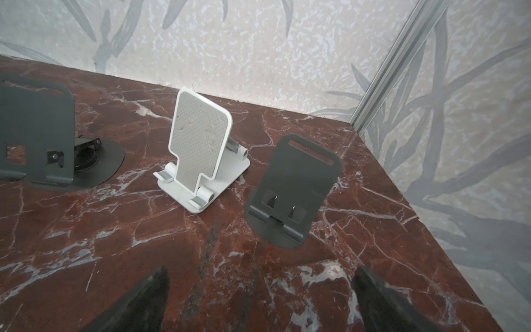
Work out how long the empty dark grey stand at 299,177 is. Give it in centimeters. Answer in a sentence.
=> Taking its longest dimension, the empty dark grey stand at 299,177 measures about 11.0 cm.
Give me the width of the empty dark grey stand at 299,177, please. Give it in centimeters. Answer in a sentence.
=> From the image, the width of the empty dark grey stand at 299,177 is estimated at 5.8 cm.
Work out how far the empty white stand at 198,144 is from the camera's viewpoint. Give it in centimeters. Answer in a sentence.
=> From where the picture was taken, the empty white stand at 198,144 is about 18.6 cm away.
